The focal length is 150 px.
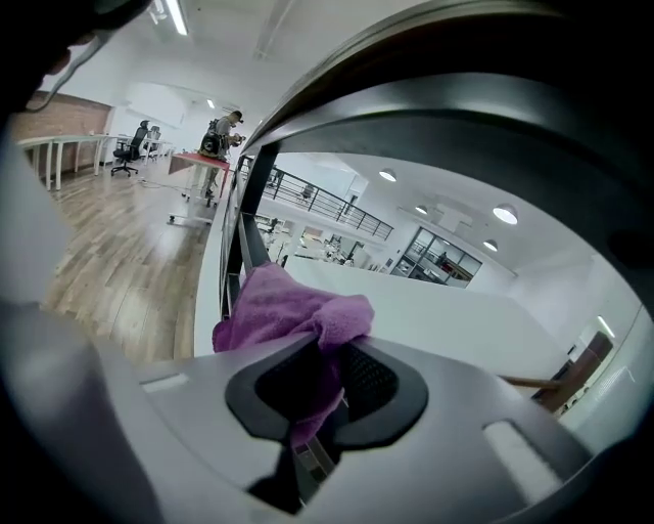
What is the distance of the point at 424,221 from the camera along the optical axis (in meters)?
6.108

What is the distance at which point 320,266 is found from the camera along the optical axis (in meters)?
2.520

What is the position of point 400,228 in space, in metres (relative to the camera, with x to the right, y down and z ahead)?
(3.493, -1.516, 7.371)

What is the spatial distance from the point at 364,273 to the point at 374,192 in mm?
5228

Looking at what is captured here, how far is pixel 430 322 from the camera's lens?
1172mm

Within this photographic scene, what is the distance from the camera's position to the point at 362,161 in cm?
468.9

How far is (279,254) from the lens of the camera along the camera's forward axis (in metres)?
5.738

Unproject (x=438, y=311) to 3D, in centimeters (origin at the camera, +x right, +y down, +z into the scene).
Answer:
(94.1, 46.6, 114.7)

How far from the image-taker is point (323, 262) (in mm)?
2480

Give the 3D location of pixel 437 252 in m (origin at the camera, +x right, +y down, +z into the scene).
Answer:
(4.868, -0.284, 6.214)

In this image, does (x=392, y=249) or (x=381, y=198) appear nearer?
(x=381, y=198)

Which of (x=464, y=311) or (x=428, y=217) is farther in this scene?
(x=428, y=217)

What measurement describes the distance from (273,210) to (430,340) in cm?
447.9

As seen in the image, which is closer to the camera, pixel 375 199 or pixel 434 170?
pixel 434 170

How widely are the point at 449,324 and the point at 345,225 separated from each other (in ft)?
17.315

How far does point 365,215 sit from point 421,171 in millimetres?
2730

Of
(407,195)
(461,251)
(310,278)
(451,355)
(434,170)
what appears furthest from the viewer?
(407,195)

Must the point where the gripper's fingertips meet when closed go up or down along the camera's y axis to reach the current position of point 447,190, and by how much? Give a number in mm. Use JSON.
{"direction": "up", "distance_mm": 2366}

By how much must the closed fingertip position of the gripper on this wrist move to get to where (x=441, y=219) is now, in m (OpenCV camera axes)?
(3.891, -1.423, 4.535)

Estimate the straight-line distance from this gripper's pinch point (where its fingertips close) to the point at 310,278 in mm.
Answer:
2595

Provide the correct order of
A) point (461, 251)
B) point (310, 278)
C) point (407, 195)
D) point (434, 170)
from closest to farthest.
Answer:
point (310, 278), point (434, 170), point (461, 251), point (407, 195)

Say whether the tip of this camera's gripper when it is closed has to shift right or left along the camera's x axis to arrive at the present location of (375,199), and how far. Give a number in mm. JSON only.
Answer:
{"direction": "right", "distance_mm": 1890}

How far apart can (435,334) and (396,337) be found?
38.0 cm

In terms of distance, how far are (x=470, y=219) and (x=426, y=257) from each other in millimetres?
2893

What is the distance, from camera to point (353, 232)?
615.2 cm

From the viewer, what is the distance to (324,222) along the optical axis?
17.042ft

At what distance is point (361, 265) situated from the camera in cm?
876.0
